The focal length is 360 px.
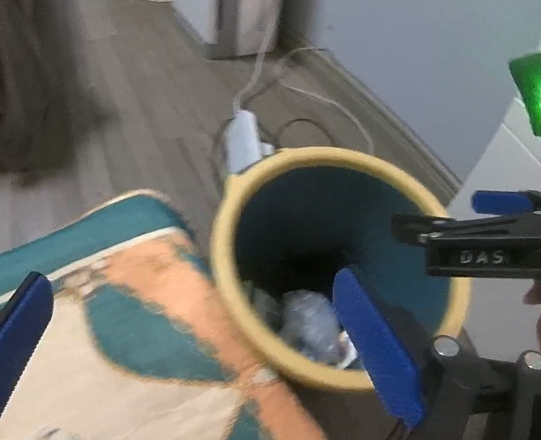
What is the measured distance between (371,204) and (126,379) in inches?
12.78

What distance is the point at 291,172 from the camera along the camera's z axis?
0.38 m

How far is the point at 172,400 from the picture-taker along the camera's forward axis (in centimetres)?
24.3

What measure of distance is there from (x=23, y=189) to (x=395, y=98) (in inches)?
33.18

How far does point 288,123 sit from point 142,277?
2.079 ft

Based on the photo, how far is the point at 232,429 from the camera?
0.24m

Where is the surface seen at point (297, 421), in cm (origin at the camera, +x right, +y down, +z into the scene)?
(2.8, 15.5, 25.1)

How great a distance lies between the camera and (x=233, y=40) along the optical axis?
961 mm

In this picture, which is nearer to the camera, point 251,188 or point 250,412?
point 250,412

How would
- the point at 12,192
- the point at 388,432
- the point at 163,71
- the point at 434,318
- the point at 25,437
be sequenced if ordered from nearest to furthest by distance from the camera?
the point at 25,437 < the point at 434,318 < the point at 388,432 < the point at 12,192 < the point at 163,71

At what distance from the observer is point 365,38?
79.3cm

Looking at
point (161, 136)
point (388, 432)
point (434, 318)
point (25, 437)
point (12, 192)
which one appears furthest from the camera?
point (161, 136)

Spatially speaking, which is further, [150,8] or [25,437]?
[150,8]

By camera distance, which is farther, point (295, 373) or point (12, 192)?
point (12, 192)

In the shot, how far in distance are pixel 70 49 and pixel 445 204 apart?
45.58 inches

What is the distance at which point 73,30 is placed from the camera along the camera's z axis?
101.5cm

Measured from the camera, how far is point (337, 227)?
469 millimetres

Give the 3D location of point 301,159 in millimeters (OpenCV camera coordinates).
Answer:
(34, -63, 384)

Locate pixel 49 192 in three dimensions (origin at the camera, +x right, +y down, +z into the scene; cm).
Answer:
(-42.2, -4.4, 60.4)

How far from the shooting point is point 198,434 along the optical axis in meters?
0.23

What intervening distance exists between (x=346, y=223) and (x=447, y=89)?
16.61 inches

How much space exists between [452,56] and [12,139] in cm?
91.3

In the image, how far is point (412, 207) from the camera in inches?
15.53
